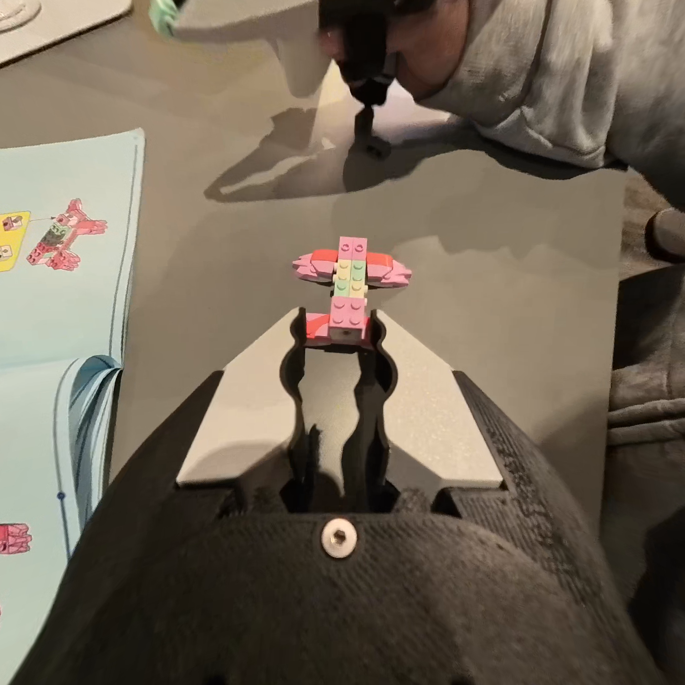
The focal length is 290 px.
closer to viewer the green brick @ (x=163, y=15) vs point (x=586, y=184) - The green brick @ (x=163, y=15).
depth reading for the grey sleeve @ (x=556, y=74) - 0.17 m.
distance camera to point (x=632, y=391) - 0.15 m.
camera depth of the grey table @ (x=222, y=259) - 0.18 m.
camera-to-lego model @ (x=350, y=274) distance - 0.16 m.
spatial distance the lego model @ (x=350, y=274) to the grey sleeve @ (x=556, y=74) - 0.18 m.
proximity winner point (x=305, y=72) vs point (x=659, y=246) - Point (x=305, y=72).
